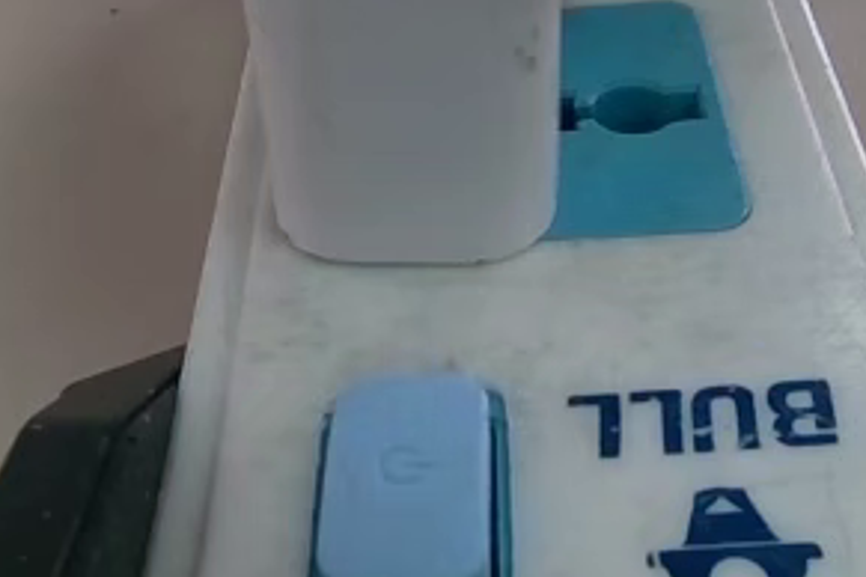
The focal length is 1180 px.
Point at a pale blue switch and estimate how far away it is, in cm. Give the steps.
Position in the image: (403, 539)
Edges: (319, 504), (492, 504)
Apparent span = 492 - 319 = 173 px
Actual span ~ 1.1 cm
Depth = focal length * actual span / apparent span = 1180 * 1.1 / 173 = 7.5 cm
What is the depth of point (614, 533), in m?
0.077
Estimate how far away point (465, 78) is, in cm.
8.4
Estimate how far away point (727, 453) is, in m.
0.080
